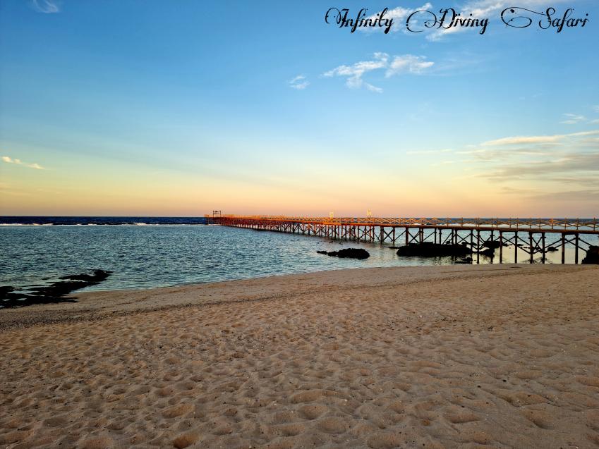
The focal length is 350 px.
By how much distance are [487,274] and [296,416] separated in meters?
17.1

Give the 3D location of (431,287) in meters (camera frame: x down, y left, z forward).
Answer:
(2.53, -5.25, 14.05)

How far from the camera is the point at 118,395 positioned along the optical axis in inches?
209

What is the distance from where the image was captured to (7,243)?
46.3m

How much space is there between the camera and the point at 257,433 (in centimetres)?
414

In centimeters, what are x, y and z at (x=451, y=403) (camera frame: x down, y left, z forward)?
(236, -200, 465)

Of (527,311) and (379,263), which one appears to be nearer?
(527,311)

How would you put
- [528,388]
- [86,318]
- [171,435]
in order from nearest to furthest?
[171,435], [528,388], [86,318]

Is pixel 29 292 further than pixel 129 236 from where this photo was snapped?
No

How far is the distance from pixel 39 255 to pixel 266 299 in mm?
30889

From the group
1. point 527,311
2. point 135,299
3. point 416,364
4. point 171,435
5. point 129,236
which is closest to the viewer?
point 171,435

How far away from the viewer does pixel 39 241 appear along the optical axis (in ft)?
165

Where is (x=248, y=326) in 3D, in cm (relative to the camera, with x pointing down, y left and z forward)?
(257, 127, 887)

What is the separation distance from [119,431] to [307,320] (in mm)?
5527

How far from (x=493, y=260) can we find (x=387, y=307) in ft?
98.8

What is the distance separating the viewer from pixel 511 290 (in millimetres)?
12607

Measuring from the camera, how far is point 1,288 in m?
17.5

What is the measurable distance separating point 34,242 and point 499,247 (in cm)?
6354

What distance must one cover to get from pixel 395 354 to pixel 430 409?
1.98 meters

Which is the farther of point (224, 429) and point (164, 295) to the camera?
point (164, 295)

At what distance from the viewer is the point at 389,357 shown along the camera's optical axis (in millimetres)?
6383

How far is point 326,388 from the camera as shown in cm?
521

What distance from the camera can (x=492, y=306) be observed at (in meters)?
10.1
